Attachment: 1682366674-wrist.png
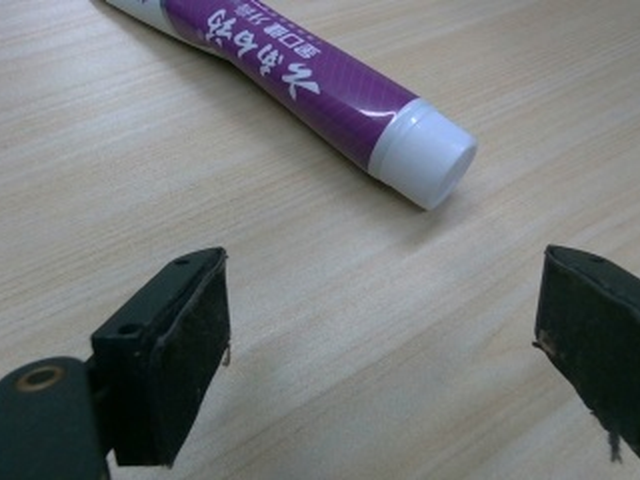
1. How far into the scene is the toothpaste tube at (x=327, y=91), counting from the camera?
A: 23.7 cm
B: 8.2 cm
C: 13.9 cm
C: 13.9 cm
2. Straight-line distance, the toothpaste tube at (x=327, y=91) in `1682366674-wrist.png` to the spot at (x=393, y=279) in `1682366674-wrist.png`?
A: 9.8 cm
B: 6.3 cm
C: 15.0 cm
B: 6.3 cm
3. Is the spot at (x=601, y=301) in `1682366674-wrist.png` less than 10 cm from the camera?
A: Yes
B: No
A: Yes
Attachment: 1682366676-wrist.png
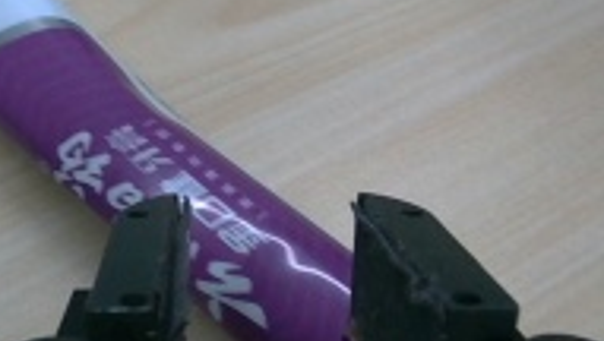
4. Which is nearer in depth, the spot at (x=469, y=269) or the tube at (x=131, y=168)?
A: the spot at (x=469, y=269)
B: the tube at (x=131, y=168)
A: the spot at (x=469, y=269)
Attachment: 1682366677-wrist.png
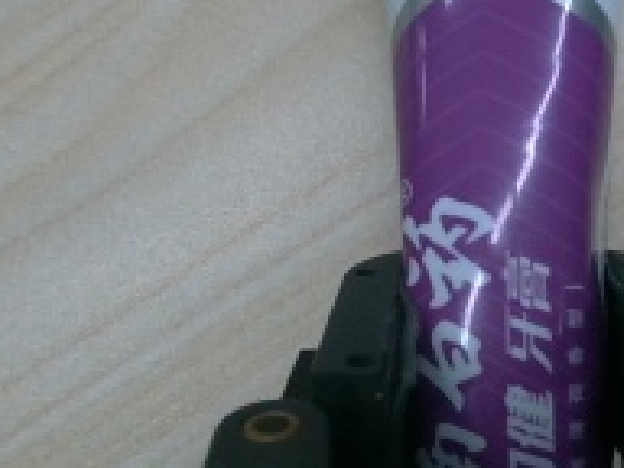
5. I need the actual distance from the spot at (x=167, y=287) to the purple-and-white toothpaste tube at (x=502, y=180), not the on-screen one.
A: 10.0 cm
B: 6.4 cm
B: 6.4 cm
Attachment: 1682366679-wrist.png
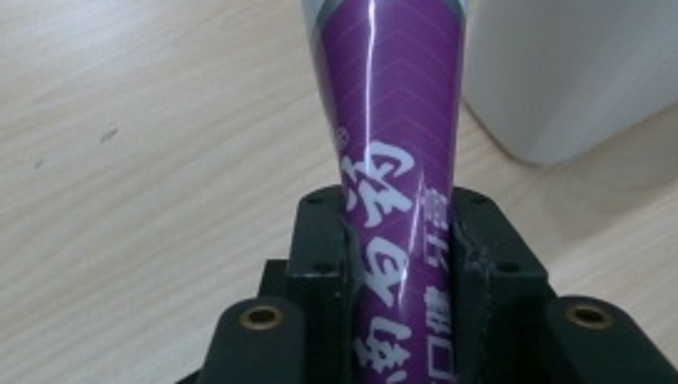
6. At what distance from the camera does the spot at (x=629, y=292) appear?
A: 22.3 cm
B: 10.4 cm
A: 22.3 cm
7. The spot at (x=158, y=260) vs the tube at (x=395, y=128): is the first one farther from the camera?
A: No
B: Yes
B: Yes
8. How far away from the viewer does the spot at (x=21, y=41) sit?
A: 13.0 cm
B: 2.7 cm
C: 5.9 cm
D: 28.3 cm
D: 28.3 cm
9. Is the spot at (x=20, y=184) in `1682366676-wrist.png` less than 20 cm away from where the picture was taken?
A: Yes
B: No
A: Yes
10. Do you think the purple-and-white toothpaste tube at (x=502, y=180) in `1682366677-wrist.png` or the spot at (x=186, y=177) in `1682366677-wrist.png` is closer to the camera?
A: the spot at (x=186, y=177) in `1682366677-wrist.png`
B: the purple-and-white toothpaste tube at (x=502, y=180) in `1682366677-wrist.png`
B: the purple-and-white toothpaste tube at (x=502, y=180) in `1682366677-wrist.png`
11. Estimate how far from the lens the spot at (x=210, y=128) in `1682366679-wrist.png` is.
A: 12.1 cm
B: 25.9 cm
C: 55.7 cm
B: 25.9 cm
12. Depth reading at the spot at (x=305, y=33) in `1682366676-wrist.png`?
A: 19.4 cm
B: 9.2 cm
A: 19.4 cm
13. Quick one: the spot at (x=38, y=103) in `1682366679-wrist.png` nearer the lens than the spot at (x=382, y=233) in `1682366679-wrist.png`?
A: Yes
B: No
B: No
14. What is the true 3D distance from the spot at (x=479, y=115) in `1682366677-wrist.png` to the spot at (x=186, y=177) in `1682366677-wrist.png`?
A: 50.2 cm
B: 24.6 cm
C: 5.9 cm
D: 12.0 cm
C: 5.9 cm
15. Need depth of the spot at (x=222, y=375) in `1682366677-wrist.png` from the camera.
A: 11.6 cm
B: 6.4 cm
A: 11.6 cm
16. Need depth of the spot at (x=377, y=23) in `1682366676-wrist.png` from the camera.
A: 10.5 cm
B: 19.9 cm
B: 19.9 cm
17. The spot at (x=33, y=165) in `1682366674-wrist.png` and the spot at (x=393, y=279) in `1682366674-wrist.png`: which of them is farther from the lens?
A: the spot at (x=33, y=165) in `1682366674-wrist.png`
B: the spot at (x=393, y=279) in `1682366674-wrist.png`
A: the spot at (x=33, y=165) in `1682366674-wrist.png`
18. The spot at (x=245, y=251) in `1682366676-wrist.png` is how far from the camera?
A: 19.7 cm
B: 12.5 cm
B: 12.5 cm
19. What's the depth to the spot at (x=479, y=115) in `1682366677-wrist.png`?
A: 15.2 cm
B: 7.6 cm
B: 7.6 cm
